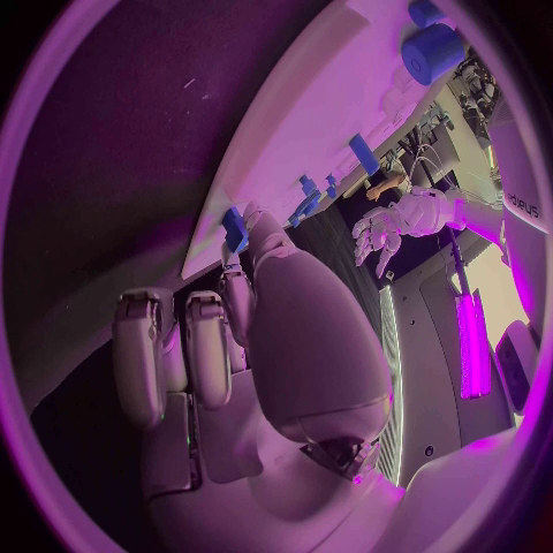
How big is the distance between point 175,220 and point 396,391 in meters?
1.79

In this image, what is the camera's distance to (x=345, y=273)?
1.42 meters

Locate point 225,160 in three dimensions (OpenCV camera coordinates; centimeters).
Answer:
(-2.9, -5.6, 8.3)

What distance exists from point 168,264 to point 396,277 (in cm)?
325.9

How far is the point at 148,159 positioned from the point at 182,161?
2.0 centimetres

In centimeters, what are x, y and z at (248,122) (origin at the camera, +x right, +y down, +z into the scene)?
(-1.3, -6.5, 6.7)

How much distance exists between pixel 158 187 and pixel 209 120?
3.9cm

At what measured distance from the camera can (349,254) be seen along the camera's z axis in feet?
6.12

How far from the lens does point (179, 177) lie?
0.07 metres

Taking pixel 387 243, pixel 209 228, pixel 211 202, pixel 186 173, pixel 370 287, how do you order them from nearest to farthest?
pixel 186 173
pixel 211 202
pixel 209 228
pixel 387 243
pixel 370 287

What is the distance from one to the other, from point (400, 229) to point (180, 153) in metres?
0.45

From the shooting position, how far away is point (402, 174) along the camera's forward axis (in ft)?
3.68

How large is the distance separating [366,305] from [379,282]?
4.134 ft

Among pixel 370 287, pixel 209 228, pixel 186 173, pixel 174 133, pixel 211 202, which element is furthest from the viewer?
pixel 370 287

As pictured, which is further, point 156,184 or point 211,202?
point 211,202

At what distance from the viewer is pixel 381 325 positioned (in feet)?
6.03

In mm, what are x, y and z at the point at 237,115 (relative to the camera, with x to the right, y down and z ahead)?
(-18, -68, 65)

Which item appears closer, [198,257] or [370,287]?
[198,257]

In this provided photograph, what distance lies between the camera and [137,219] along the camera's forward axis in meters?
0.07

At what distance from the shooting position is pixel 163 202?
0.07m

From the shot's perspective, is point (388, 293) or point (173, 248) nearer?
point (173, 248)

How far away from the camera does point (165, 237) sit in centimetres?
10.1

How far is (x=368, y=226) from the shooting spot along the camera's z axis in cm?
33.8
